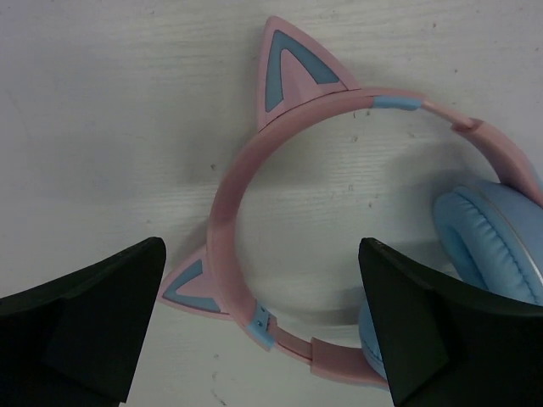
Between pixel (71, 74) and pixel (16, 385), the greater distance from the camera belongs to pixel (71, 74).
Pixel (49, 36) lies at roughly 17.2 centimeters from the camera.
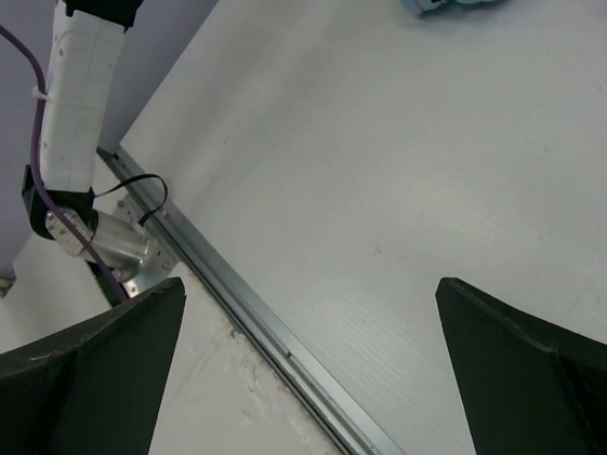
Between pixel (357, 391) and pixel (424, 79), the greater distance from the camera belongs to pixel (424, 79).
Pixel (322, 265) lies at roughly 43.1 centimeters from the camera.
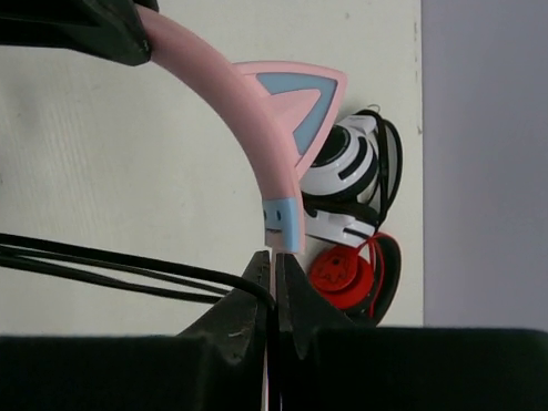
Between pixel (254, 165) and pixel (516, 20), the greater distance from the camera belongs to pixel (516, 20).
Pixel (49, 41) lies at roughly 14.0 centimeters from the camera.
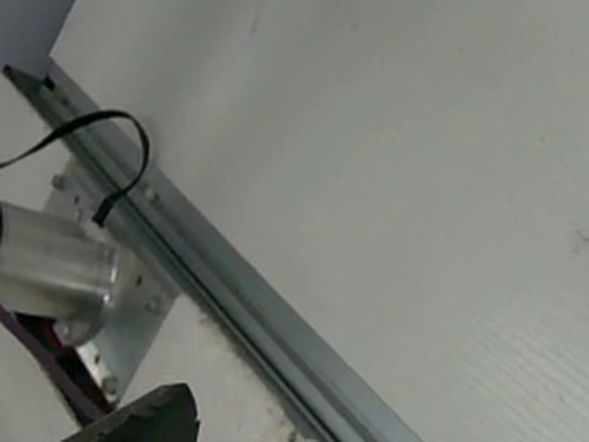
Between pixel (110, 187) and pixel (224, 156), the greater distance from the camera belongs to pixel (110, 187).
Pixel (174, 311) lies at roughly 54.0 centimeters from the camera.
